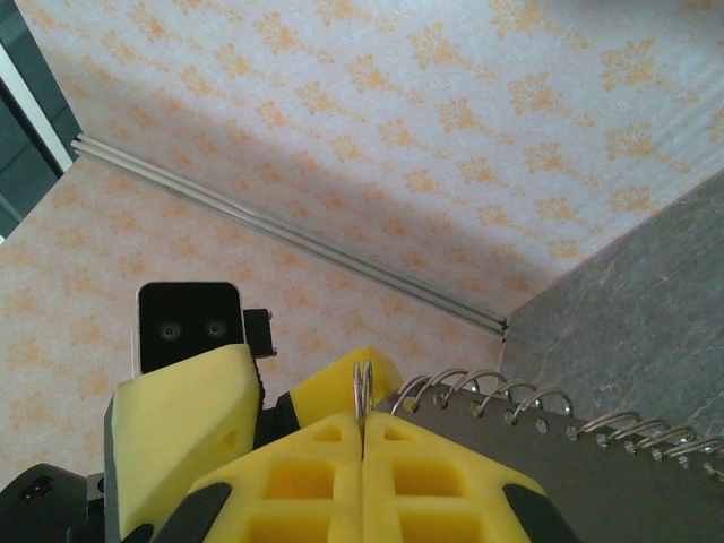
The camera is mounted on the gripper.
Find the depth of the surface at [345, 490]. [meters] 0.062 meters
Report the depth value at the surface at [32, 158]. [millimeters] 2933 millimeters
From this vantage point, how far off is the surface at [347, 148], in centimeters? 67.3 centimeters
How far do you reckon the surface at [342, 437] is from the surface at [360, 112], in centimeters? 57.9 centimeters
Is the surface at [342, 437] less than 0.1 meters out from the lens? Yes
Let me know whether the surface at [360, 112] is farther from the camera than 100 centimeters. No
